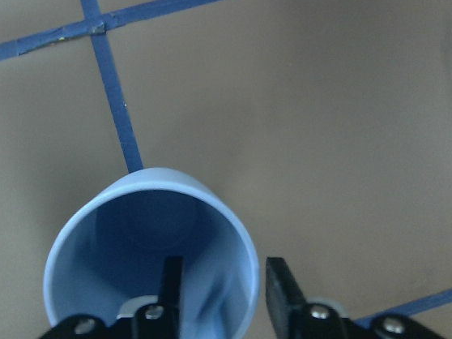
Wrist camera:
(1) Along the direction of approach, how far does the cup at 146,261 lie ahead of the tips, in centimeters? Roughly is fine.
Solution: around 6 centimeters
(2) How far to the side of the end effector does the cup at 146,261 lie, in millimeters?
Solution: left: 42 millimeters
